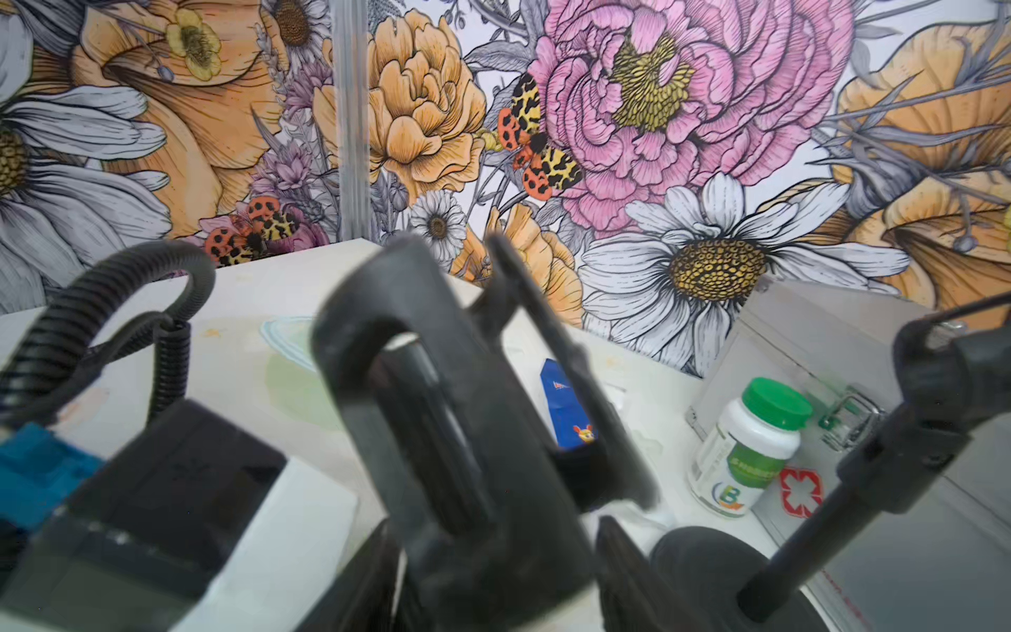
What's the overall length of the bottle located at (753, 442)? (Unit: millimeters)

109mm

